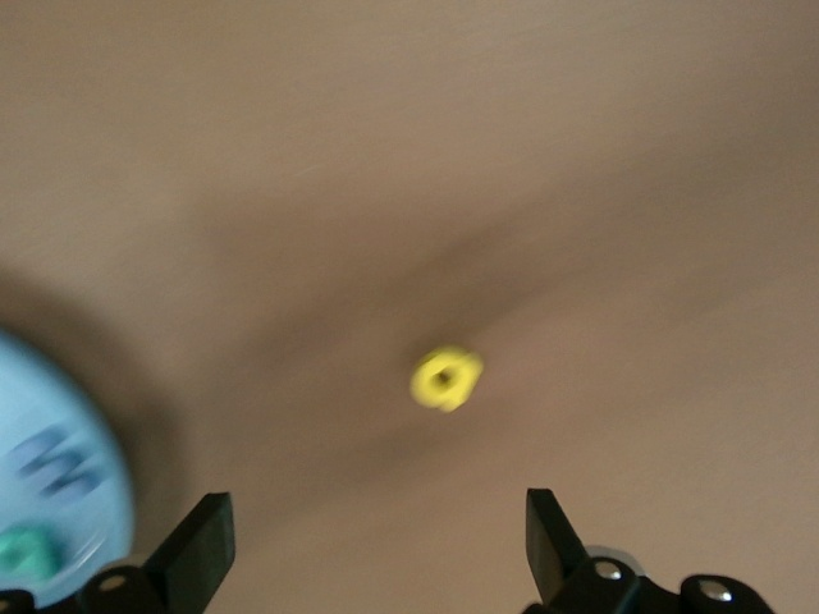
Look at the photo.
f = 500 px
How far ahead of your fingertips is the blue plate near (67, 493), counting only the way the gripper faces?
around 0.070 meters
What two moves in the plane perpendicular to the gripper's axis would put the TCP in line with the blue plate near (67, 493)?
left 0.157 meters, down 0.031 meters
